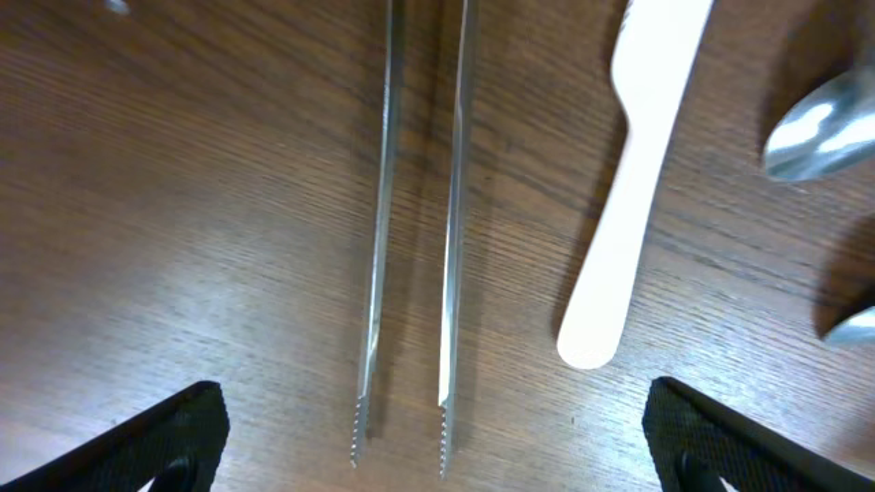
- Along the gripper's forward direction, how far do the fingertips have left to the large metal spoon at pixel (822, 141)?
- 5.9 centimeters
- remaining end effector advance to the thin metal utensil at pixel (365, 407)?
- 7.9 centimeters
- how far is the large metal spoon at pixel (822, 141) off the gripper centerline, left or right?
- 11.3 centimeters right
- Relative to the gripper, is the thin metal utensil at pixel (365, 407) on the left? Answer yes or no.
- yes
